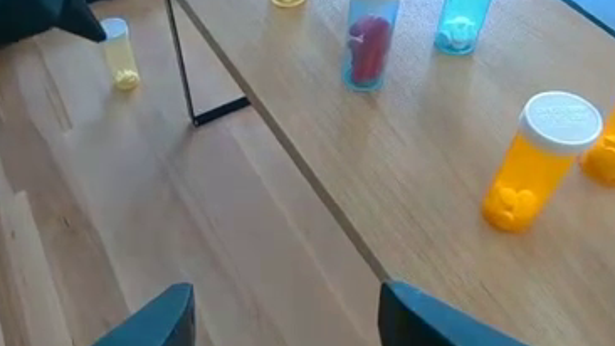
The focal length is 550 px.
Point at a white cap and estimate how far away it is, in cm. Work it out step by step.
Location: (560, 126)
Opposite edges: (527, 106), (596, 140)
Size in the image = √((596 − 527)² + (140 − 106)²) = 77 px
Physical size ≈ 2.6 cm
Distance = focal length × physical size ÷ size in the image = 550 × 2.6 ÷ 77 = 18.6 cm
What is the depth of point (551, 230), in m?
0.235
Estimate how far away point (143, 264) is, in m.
0.404
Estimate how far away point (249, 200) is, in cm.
43.1
